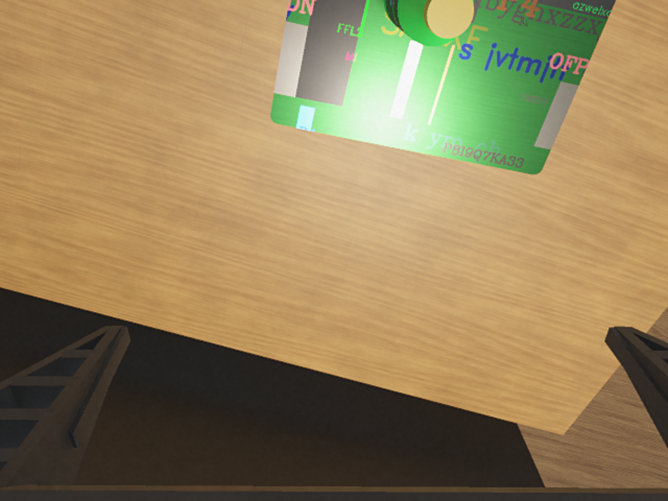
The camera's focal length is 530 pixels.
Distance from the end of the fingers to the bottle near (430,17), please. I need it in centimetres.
approx. 29.1cm

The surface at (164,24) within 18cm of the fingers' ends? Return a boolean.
false

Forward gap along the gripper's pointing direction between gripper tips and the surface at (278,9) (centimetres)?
approx. 42.1cm

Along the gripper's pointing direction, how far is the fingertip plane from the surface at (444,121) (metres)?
approx. 0.421m

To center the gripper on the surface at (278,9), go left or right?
left

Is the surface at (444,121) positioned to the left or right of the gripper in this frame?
right

